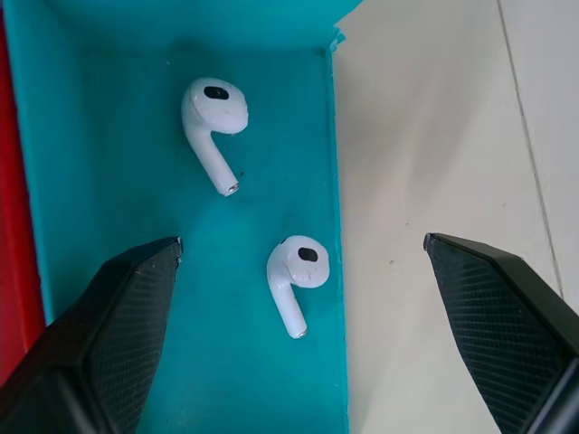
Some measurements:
<question>Is the separation between the point at (x=276, y=170) and the camera under 7 centimeters? True or false?</question>
<answer>false</answer>
<question>Guess how far the point at (x=294, y=326) is from the lens.</question>
<answer>14.6 centimeters</answer>
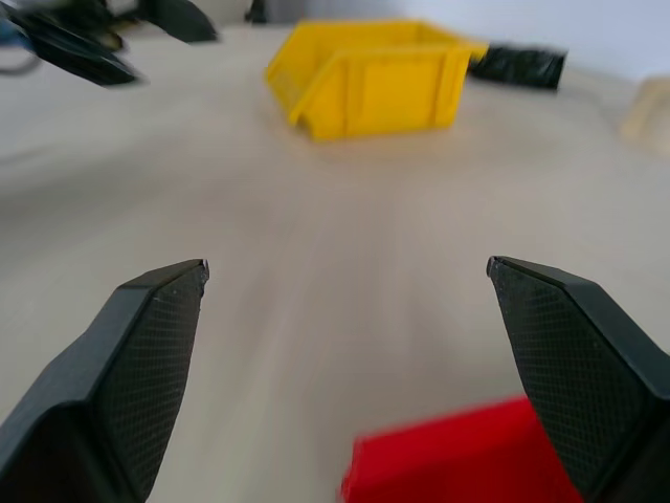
<question>Is the separation between the point at (x=175, y=395) and the camera under 10 centimeters? True or false?</question>
<answer>true</answer>
<question>Guess how far the point at (x=545, y=421) is from the lens.</question>
<answer>7.7 centimeters</answer>
